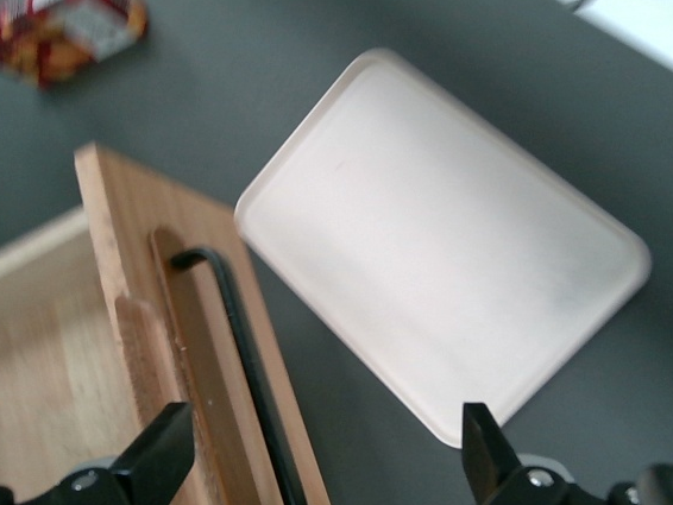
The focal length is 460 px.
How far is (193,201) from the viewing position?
12.69 inches

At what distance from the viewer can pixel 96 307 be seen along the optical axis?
348 mm

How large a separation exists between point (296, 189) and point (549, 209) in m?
0.28

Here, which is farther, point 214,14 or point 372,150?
point 214,14

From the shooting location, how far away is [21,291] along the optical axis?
35.6 centimetres

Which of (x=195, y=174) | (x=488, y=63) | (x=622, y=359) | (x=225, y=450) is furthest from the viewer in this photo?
(x=195, y=174)

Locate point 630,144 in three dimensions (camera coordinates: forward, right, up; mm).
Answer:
(435, 288, 106)

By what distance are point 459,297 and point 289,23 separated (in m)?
0.40

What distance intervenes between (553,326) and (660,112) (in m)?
0.23

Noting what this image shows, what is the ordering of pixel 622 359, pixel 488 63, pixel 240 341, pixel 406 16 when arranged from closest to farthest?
pixel 240 341, pixel 622 359, pixel 488 63, pixel 406 16

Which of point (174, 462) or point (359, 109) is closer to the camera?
point (174, 462)

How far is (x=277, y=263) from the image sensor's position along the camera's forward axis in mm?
548

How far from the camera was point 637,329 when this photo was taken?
0.42m

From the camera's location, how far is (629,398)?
413 millimetres

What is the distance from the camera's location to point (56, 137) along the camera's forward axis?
690mm

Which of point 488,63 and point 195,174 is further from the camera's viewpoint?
point 195,174

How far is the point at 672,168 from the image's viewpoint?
0.42 m

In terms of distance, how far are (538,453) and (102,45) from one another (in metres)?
0.76

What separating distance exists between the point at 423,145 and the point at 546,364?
26.0 centimetres

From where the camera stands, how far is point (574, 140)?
453 mm

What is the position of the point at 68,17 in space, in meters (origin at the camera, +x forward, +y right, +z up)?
(0.607, -0.351, 0.309)

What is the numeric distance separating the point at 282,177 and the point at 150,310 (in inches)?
14.03

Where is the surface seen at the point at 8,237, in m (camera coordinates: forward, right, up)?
(0.698, -0.492, 0.023)
